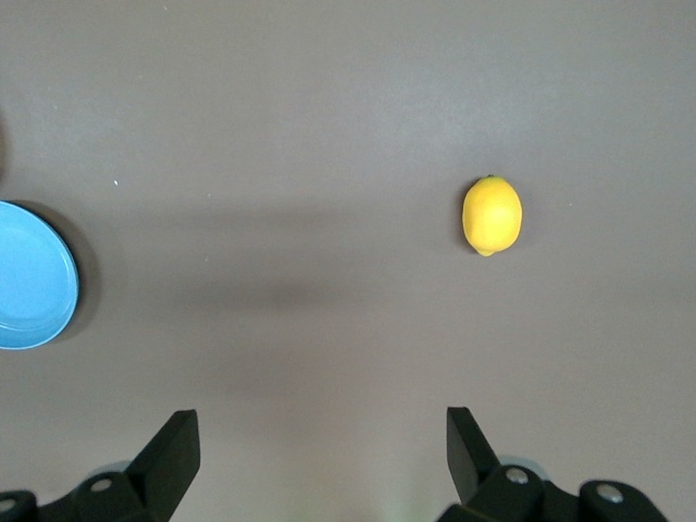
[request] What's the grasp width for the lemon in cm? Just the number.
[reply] 6.3
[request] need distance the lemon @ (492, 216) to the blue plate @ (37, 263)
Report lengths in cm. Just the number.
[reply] 56.9
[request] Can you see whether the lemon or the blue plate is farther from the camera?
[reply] blue plate
